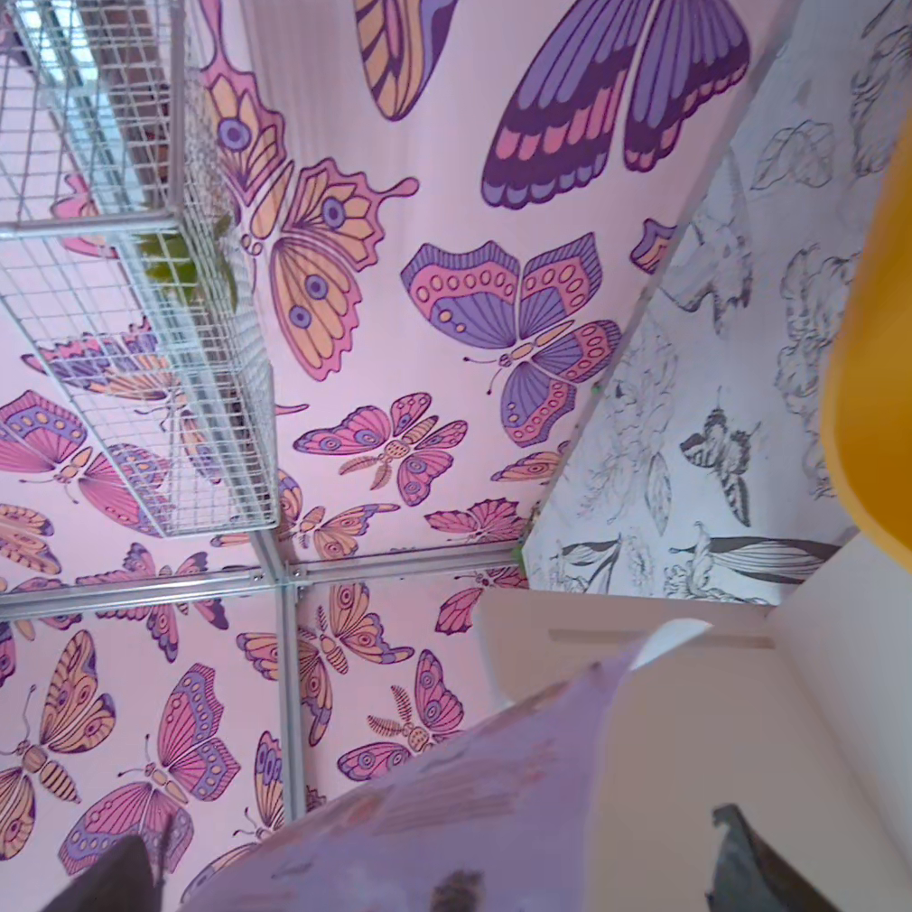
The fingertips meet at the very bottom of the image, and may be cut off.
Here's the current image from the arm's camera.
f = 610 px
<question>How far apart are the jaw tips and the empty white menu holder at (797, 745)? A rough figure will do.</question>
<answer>30 centimetres</answer>
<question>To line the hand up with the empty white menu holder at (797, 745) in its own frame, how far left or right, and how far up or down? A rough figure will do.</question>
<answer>19 centimetres to the right / 15 centimetres down</answer>
